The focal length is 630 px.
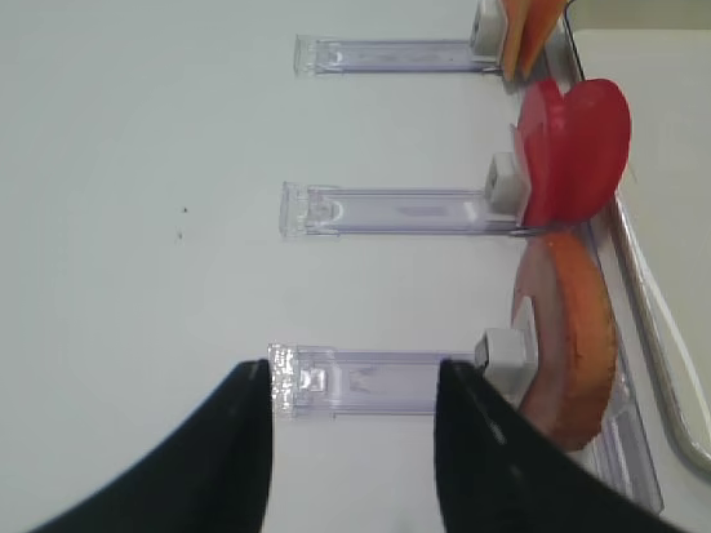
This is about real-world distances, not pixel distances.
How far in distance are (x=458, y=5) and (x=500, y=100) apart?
114 millimetres

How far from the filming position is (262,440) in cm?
10.8

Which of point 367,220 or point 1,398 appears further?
point 367,220

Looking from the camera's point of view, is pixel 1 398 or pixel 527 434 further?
pixel 1 398

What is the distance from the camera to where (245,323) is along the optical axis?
0.355m

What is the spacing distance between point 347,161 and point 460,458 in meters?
0.336

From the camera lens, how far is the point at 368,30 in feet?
1.635

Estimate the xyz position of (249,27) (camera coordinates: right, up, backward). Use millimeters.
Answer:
(-85, 192, -502)

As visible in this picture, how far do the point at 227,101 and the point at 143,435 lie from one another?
0.802 feet

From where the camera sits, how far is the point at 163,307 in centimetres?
36.0

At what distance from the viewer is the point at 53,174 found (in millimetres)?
415

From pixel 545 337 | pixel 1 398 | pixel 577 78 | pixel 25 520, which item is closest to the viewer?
pixel 545 337

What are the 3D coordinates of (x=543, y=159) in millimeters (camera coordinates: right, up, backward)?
(99, 56, -332)

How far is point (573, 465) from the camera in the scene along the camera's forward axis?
3.26 inches

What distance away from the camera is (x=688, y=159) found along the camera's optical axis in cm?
41.7

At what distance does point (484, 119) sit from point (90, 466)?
324mm

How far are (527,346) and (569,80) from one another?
0.254 meters

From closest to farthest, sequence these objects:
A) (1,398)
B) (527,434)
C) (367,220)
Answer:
(527,434) → (1,398) → (367,220)

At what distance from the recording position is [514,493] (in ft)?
0.248

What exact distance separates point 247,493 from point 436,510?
223mm

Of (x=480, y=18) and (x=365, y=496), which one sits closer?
(x=365, y=496)

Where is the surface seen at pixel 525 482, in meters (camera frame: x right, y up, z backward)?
(0.020, -0.026, -0.078)

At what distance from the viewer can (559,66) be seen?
46.7cm
